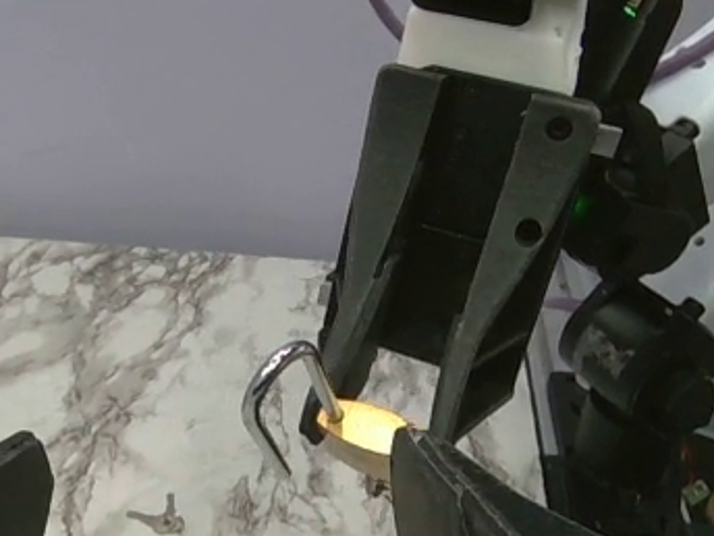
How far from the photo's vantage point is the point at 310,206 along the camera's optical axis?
82.7cm

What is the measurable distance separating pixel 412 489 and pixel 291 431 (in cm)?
47.8

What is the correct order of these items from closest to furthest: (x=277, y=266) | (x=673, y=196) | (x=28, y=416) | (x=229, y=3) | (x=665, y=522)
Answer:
(x=673, y=196)
(x=665, y=522)
(x=28, y=416)
(x=229, y=3)
(x=277, y=266)

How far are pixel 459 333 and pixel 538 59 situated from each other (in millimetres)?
100

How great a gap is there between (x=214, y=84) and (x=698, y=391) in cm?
49.4

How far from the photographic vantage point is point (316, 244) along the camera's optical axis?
84.9cm

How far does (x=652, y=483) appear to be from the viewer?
0.543 metres

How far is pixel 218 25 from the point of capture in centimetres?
73.9

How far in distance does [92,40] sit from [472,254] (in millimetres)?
581

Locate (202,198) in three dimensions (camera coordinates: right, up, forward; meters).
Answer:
(-0.158, 0.071, 0.828)

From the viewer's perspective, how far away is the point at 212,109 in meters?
0.779

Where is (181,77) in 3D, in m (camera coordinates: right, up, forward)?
(-0.165, 0.177, 0.765)

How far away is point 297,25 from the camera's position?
736 millimetres

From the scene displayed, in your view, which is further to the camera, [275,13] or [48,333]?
[275,13]

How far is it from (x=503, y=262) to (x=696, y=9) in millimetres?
567

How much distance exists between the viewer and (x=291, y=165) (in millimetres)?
803

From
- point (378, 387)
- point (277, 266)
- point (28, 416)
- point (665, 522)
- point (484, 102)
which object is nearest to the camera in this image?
point (484, 102)

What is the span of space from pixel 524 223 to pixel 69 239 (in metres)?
0.704

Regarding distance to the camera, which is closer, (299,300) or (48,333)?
(48,333)

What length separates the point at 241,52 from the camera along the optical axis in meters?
0.751

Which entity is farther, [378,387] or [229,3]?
[229,3]

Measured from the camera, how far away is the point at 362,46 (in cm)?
74.2

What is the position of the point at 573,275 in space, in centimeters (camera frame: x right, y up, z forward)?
(19.9, -0.8, 78.8)
